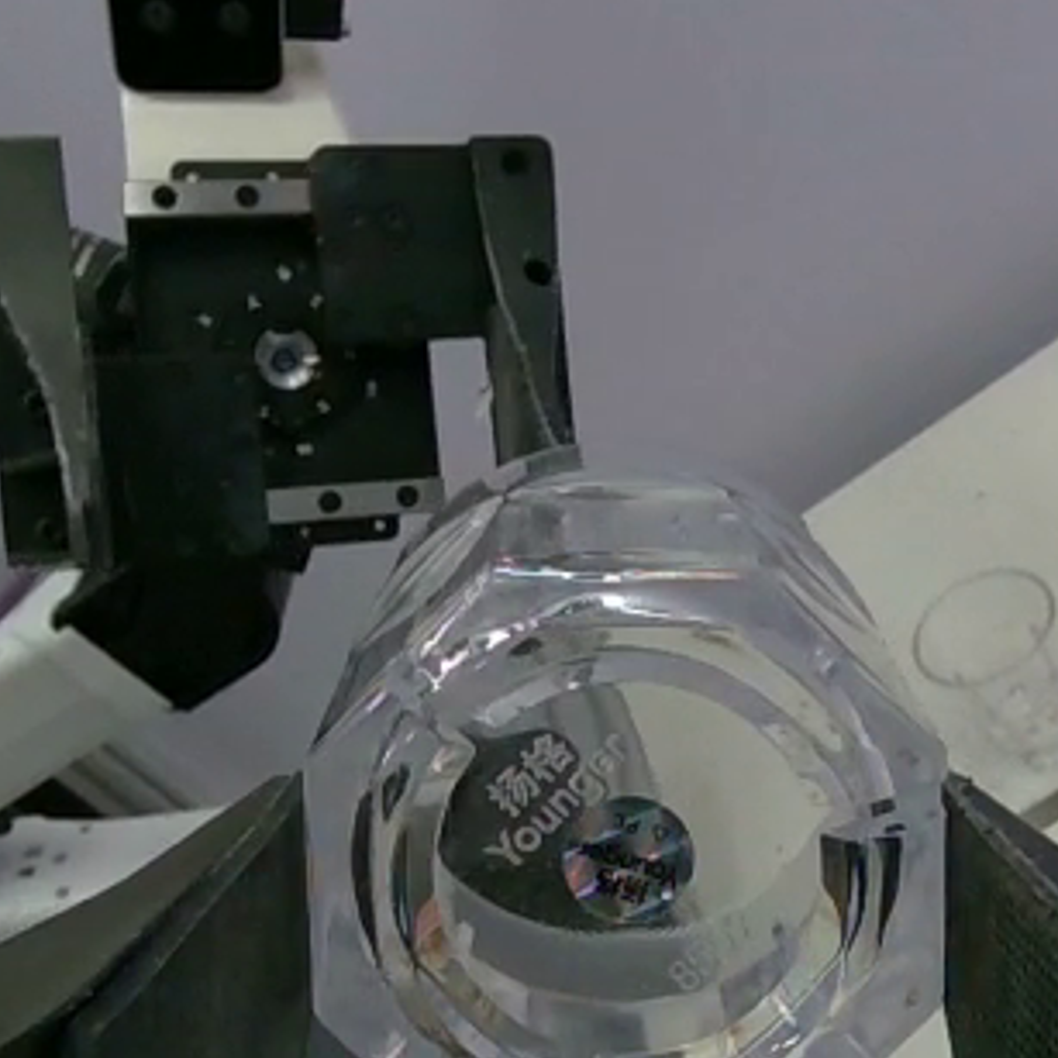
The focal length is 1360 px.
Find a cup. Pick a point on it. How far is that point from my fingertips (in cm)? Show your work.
Where the fingertips would meet: at (621, 753), depth ~ 14.9 cm
Cup: at (987, 639), depth ~ 66.0 cm
Ahead = object depth - fingertip depth = 66.0 - 14.9 = 51.1 cm
Right of the fingertips ~ 17.3 cm
Down from the fingertips ~ 0.6 cm
Total distance = sqrt(ahead**2 + right**2 + down**2) = sqrt(51.1**2 + 17.3**2 + 0.6**2) = 54.0 cm
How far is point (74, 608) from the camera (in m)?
0.444
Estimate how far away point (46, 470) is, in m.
0.307
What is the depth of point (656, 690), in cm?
12.6
